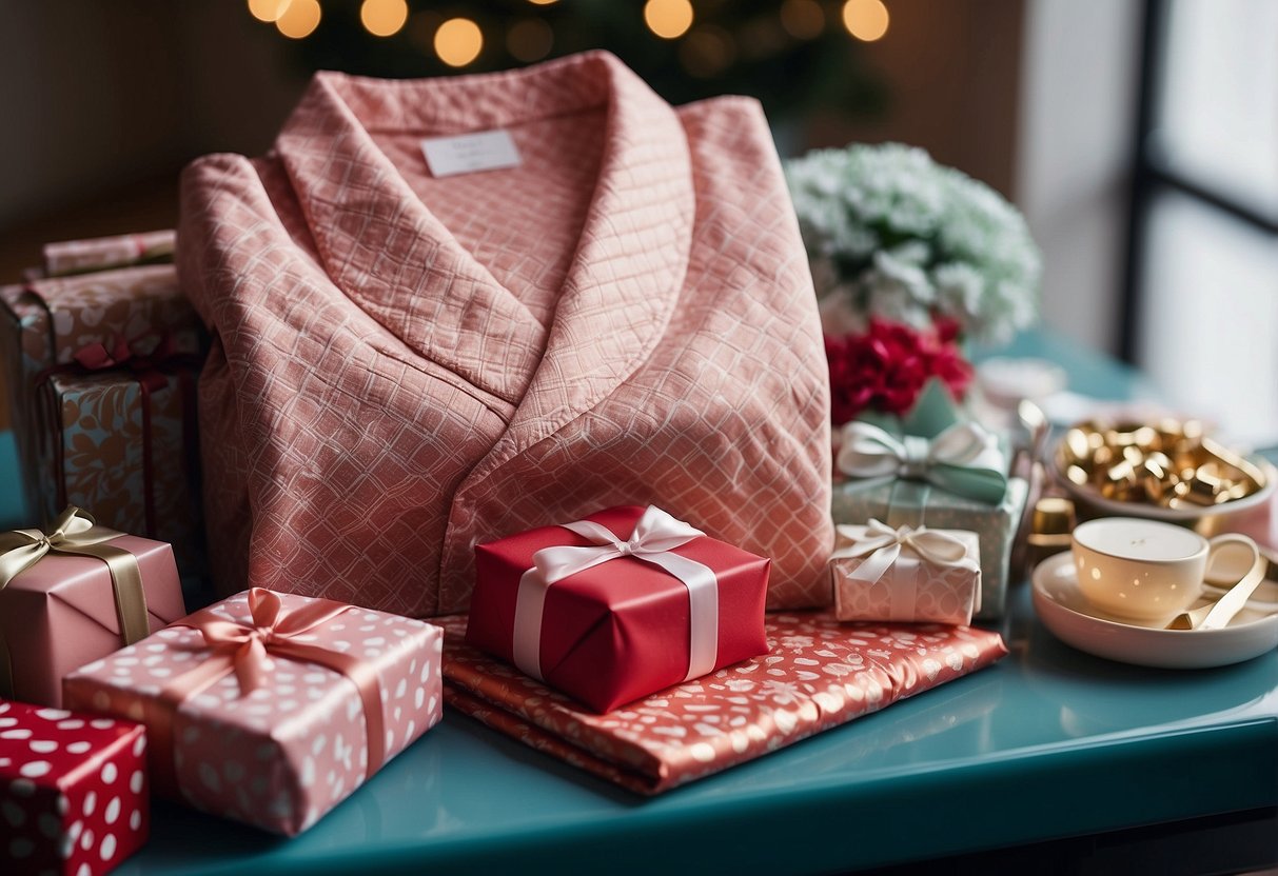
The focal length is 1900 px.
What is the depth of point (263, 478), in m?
0.938
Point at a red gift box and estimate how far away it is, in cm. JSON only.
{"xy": [617, 603], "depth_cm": 87.0}
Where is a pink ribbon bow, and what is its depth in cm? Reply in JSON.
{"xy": [257, 664], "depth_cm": 83.4}
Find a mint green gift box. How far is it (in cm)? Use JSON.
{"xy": [941, 498], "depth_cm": 101.3}
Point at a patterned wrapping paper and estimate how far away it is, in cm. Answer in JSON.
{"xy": [722, 700], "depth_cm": 89.5}
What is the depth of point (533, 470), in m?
0.961
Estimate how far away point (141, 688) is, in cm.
82.8
